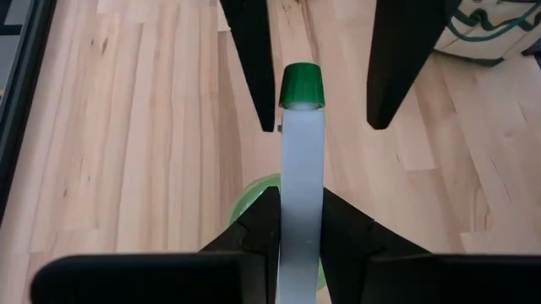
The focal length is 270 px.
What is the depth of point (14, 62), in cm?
36.5
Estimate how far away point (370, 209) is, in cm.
32.6
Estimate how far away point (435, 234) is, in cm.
31.7
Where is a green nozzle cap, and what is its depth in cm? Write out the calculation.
Location: (301, 89)
Opposite edges: (281, 85), (322, 85)
Span in the image = 322 - 281 = 41 px
Physical span ~ 1.3 cm
Distance from the camera = focal length * physical span / span in the image = 270 * 1.3 / 41 = 8.6 cm
